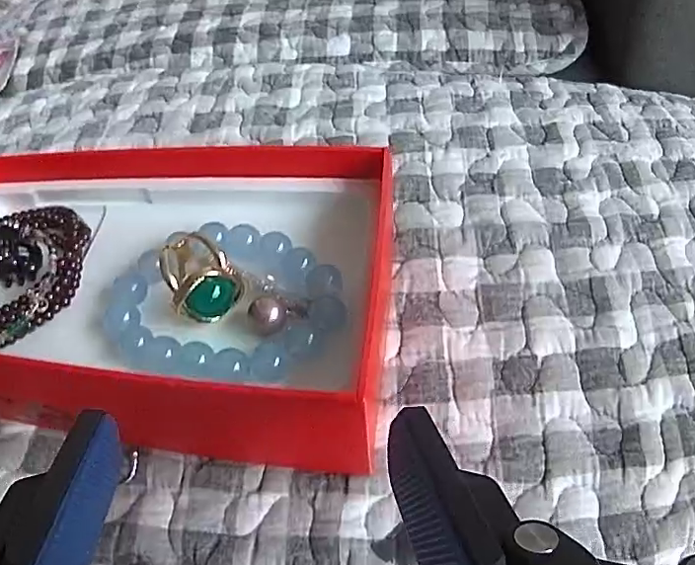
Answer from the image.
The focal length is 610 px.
How far away does the spot at pixel (260,322) sit from the point where this was shot? -> roughly 177mm
Tell me how far into the scene the spot at pixel (41,277) sits, measured from the camera. -> roughly 199mm
Which of these is closer to the viewer: the spot at pixel (125,36) or the spot at pixel (76,560)? -> the spot at pixel (76,560)
Please verify whether the lens is less than 110mm from the spot at pixel (685,386). -> no
What's the distance from my viewpoint to the spot at pixel (158,8)? -> roughly 419mm
